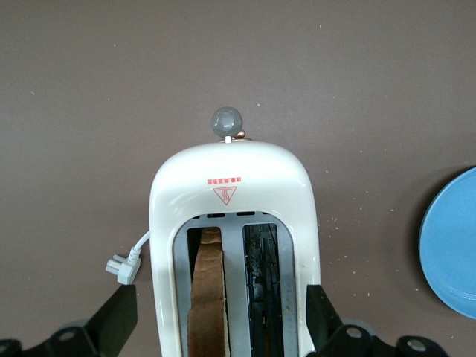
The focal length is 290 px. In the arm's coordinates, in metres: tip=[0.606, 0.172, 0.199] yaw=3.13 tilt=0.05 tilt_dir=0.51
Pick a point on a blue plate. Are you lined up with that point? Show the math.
Blue plate: at (448, 228)
Going straight down, the gripper lands at: (225, 277)
Error right in the picture ≈ 0.263 m
Error up in the picture ≈ -0.025 m (measured parallel to the ground, though from here the point appears above the landing spot)
Picture right, in the arm's axes = (cos(yaw), sin(yaw)) = (cos(3.13), sin(3.13)) = (-1.000, 0.012)
Picture up, in the arm's axes = (-sin(yaw), cos(yaw)) = (-0.012, -1.000)
Move = error right × picture right + error up × picture up = 0.263 × (-1.000, 0.012) + (-0.025) × (-0.012, -1.000) = (-0.263, 0.028) m
New position = tip + move = (0.606, 0.172) + (-0.263, 0.028) = (0.343, 0.200) m
Distance to move = √((-0.263)² + 0.028²) = 0.264 m
Lined up (within 0.02 m)? 0.264 ≥ 0.02, so no
